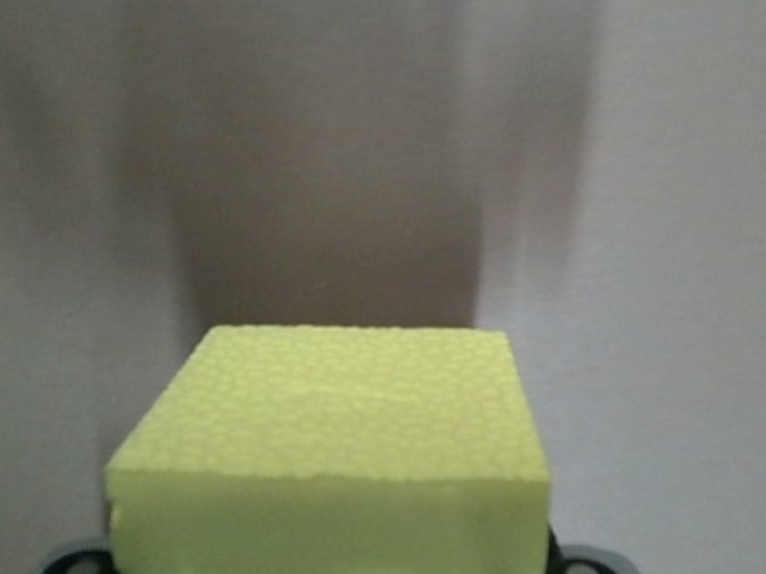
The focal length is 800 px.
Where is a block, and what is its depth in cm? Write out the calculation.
Position in the image: (330, 488)
Opposite edges: (113, 517), (547, 517)
Size in the image = 547 - 113 = 434 px
Real size ≈ 5.8 cm
Distance from the camera = focal length × real size / size in the image = 800 × 5.8 / 434 = 10.7 cm
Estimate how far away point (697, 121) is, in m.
0.18
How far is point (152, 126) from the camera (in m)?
0.18
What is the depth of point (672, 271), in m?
0.19
